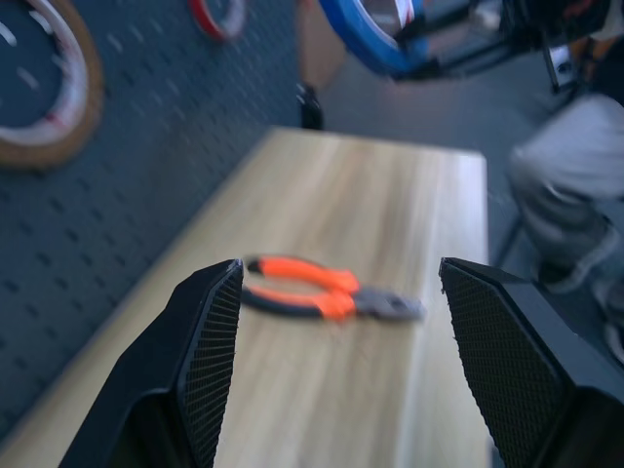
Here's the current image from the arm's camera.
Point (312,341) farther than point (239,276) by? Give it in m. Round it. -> approx. 0.19 m
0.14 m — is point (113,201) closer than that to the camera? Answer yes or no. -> no
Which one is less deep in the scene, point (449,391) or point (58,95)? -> point (58,95)
